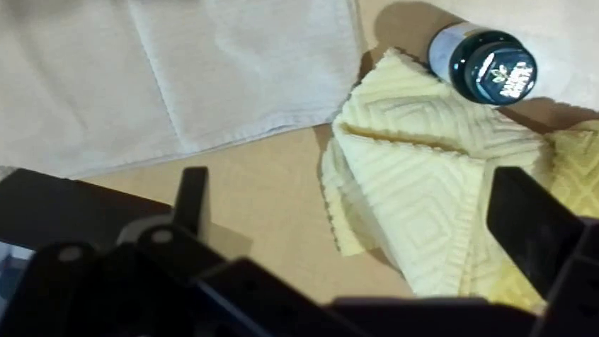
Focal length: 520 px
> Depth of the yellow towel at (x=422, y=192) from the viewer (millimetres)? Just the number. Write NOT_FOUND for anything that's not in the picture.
386
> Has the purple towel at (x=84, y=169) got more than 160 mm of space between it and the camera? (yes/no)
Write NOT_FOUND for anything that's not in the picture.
NOT_FOUND
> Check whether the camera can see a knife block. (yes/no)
no
